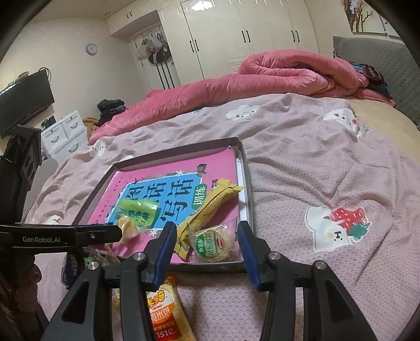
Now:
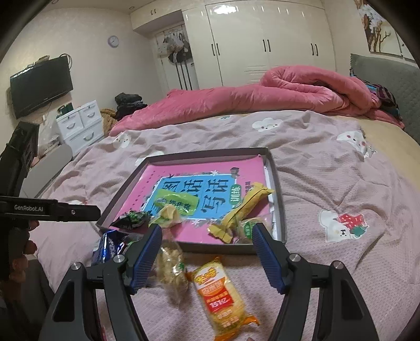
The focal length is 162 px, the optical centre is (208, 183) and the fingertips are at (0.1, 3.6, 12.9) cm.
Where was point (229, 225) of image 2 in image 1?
[182, 238]
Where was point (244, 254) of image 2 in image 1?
[203, 273]
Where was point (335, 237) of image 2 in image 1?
[326, 243]
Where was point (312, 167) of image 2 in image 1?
[294, 153]
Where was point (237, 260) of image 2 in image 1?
[194, 280]
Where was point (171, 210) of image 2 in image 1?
[122, 224]
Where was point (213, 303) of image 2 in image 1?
[160, 332]
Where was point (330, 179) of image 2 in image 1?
[317, 166]
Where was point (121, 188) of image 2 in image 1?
[87, 200]
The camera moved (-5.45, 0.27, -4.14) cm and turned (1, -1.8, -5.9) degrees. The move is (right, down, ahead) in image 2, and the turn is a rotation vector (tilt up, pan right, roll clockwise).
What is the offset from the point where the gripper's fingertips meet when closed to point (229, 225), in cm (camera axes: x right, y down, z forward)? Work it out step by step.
Same point in image 1: (182, 238)
Lens distortion: small
With the camera's turn undone = (182, 238) rotated by (-1, 1.8, 5.9) degrees = (181, 238)
Parallax in x = 181 − 229 = -48 px
Pixels from centre = 181 − 208 = -27 px
Depth = (focal length × move right − pixels from centre × move ahead) ÷ parallax = (162 × (-5.45) − (-27) × (-4.14)) ÷ (-48) = (-882.9 − 111.78) ÷ (-48) = -994.68 ÷ (-48) = 20.7 cm
Right of the camera ≈ 2.8 cm
Down from the camera ≈ 5.6 cm
From the fingertips = (right, down, depth) − fingertips = (2.8, 5.6, 20.7) − (0.1, 3.6, 12.9) = (2.7, 2.0, 7.8) cm
Between the fingers? no
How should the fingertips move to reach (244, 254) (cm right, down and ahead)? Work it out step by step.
Same point in image 1: (203, 273)
Lens distortion: too large to triangulate
Estimated depth ≈ 18.3 cm
Right of the camera ≈ 4.5 cm
Down from the camera ≈ 8.9 cm
From the fingertips = (right, down, depth) − fingertips = (4.5, 8.9, 18.3) − (0.1, 3.6, 12.9) = (4.4, 5.3, 5.4) cm
Between the fingers? no
